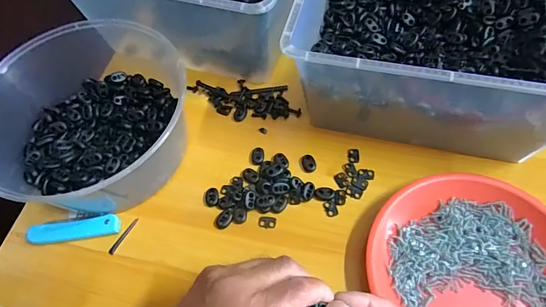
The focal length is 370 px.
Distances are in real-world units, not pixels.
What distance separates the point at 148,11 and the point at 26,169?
0.924ft

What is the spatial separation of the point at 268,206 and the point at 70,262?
0.708ft

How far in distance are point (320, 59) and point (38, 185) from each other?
33.1cm

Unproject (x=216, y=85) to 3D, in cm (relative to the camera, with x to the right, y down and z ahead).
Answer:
(-7.6, -9.1, 50.3)

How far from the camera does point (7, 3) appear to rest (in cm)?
54.1

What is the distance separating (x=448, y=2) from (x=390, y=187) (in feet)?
0.880

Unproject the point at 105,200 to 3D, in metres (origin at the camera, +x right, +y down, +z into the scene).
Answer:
(-0.185, 0.051, 0.414)

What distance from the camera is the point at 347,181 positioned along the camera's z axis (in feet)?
1.376

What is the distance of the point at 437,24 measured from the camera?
0.493 metres

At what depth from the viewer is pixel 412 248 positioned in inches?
14.45

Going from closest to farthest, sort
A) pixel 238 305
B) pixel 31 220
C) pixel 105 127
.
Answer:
1. pixel 238 305
2. pixel 31 220
3. pixel 105 127

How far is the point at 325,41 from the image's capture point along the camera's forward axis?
458 mm

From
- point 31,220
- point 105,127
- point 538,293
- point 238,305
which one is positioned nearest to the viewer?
point 238,305

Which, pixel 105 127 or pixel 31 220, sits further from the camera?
pixel 105 127

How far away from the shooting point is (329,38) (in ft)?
1.510

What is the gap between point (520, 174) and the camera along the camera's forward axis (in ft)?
1.381

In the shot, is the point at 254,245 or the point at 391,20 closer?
the point at 254,245

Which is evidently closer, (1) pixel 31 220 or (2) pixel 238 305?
(2) pixel 238 305

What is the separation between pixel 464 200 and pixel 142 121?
1.228ft

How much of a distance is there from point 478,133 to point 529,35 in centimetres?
14.4

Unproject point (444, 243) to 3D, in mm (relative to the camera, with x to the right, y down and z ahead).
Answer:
(168, 88, 368)

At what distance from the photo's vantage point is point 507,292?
348 mm

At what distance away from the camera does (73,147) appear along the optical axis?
445 mm
